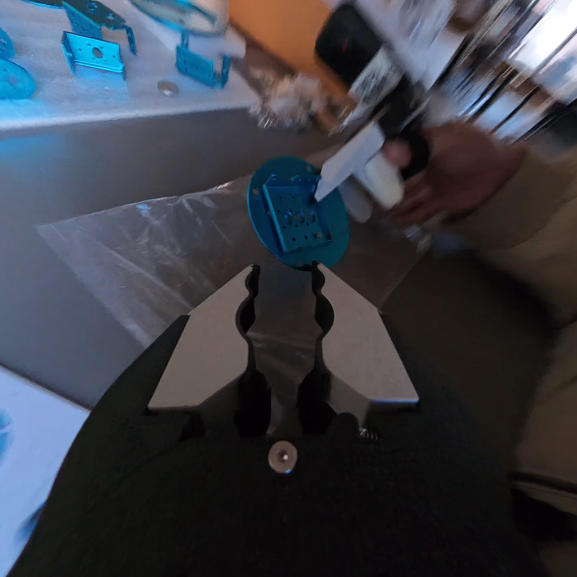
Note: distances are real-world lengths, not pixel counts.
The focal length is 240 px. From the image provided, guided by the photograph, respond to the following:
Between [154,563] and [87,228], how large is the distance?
17.2 centimetres

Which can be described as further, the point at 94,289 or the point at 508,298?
the point at 508,298

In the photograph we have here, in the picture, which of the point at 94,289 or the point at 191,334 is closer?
the point at 191,334

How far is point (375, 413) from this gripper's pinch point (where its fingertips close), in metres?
0.104

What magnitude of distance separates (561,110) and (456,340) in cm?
230.2

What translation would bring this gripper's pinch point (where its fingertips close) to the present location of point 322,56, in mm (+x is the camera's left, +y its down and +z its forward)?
(-30, -194, 64)

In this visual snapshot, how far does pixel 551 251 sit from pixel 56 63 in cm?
51.3

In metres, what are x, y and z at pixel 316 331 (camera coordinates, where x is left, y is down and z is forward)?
(-0.022, 0.033, 0.189)

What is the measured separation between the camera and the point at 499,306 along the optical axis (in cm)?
27.8

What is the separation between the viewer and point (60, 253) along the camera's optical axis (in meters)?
0.155

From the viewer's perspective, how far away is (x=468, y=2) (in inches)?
78.21

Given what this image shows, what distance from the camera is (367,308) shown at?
9.8 cm

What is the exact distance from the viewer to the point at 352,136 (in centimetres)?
23.6

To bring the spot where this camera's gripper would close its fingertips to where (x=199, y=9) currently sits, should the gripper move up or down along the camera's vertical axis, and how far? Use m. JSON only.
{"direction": "up", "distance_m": 0.380}

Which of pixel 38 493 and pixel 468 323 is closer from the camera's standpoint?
pixel 38 493

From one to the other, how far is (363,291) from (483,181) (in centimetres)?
15.0

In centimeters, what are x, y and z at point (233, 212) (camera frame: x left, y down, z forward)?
(4.8, -6.7, 21.4)

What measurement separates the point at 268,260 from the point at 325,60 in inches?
7.49

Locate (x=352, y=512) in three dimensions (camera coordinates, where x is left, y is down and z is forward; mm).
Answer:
(-11, 39, 43)

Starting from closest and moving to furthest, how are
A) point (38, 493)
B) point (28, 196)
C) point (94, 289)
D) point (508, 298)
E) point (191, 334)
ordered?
1. point (191, 334)
2. point (38, 493)
3. point (94, 289)
4. point (28, 196)
5. point (508, 298)

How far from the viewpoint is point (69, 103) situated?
0.213 meters

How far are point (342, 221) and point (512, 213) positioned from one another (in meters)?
0.191

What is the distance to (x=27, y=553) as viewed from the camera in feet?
0.141

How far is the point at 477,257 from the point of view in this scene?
0.308m

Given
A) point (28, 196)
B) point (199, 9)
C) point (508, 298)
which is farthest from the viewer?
point (199, 9)

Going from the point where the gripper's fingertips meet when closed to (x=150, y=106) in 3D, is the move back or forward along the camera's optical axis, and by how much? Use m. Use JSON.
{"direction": "forward", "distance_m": 0.091}

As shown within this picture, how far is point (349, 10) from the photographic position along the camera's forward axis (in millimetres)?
192
